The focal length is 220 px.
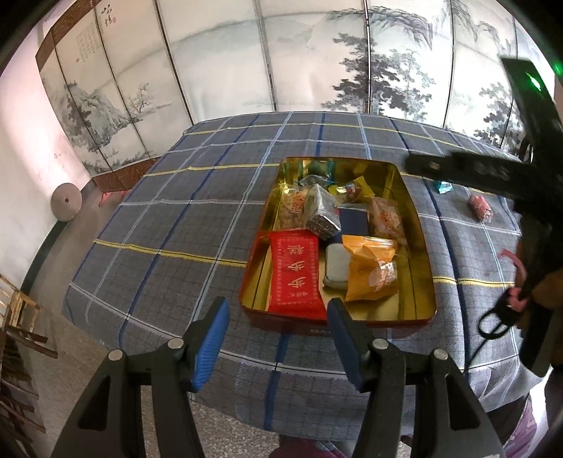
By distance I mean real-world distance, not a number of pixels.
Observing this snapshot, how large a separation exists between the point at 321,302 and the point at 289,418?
119mm

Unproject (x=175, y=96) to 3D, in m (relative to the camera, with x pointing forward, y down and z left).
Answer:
(0.938, -0.850, 0.595)

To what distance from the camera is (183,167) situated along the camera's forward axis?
45.0 cm

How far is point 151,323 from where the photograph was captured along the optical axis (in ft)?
0.72

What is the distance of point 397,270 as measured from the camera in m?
0.22

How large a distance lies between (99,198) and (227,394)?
8.897 feet

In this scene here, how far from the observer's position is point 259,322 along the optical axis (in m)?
0.19

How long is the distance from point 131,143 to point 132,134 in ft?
0.28

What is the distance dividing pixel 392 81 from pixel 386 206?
961mm

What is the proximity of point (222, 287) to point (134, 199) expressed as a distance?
0.34m

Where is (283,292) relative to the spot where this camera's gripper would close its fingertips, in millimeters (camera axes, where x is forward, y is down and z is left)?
(81, 15, -6)

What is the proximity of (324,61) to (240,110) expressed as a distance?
533 mm

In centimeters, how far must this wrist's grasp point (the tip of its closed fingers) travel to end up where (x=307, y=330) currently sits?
7.6

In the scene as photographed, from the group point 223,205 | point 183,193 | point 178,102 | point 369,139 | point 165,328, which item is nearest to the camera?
point 165,328

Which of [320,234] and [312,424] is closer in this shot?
[312,424]

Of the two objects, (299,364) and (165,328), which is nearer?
(299,364)

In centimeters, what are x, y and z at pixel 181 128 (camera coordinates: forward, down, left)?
(112.1, -71.9, 60.5)

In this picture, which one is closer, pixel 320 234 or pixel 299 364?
pixel 299 364

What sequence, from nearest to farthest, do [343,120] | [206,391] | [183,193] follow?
1. [206,391]
2. [183,193]
3. [343,120]

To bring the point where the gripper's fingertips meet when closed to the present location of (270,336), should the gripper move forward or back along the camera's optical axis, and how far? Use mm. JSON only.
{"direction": "forward", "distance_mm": 71}

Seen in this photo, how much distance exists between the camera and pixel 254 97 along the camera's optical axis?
962mm

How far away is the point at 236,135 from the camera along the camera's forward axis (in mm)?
515

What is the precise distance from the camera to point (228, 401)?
0.16 m

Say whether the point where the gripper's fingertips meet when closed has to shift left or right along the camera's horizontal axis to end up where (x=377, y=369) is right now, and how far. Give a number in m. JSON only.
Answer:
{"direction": "right", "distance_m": 0.036}

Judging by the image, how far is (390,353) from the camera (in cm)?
6.5

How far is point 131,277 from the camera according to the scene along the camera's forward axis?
269 mm

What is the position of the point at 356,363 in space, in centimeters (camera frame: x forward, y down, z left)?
(6.6, 4.4, -2.9)
